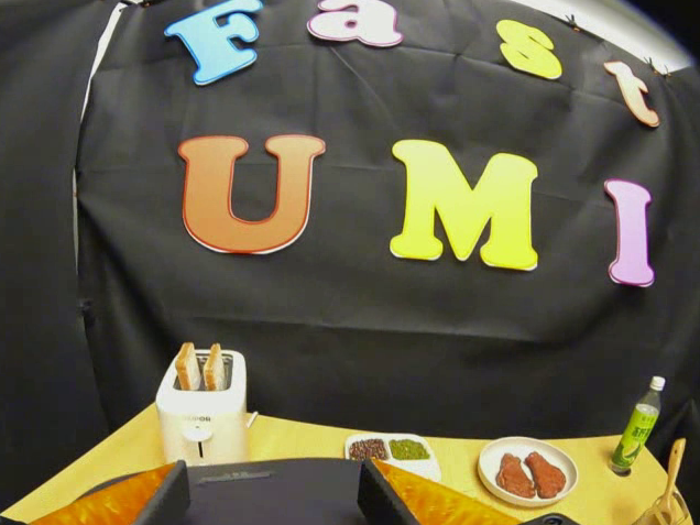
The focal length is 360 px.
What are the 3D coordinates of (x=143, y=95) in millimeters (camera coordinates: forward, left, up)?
(684, 481, 516)

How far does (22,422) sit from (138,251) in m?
0.574

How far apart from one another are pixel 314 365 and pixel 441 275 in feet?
1.190

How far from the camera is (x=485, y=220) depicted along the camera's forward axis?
759mm

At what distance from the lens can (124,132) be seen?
0.676m

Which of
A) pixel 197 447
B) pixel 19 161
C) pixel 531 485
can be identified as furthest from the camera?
pixel 19 161

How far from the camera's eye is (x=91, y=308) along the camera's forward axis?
68.8cm

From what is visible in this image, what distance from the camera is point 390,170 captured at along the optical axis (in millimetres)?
755

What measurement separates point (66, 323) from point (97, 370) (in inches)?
7.26

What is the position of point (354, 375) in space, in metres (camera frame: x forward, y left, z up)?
(0.745, -0.016, -0.284)

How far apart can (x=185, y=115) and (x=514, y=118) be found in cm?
78.4

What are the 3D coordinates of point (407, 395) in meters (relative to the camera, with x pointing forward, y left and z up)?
(0.752, -0.144, -0.341)

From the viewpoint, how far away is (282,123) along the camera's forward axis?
0.732 m

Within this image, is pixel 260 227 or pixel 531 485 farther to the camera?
pixel 260 227

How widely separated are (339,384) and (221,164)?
619 millimetres

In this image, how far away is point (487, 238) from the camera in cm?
76.1

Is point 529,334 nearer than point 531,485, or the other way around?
point 531,485

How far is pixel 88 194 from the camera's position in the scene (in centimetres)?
65.8

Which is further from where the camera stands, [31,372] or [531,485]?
[31,372]

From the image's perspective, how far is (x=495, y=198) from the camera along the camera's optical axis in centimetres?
75.8

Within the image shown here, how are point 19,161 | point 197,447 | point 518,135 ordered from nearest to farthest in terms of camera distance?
point 197,447, point 19,161, point 518,135

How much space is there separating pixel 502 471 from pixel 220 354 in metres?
0.543

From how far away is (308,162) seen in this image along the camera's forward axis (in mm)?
739
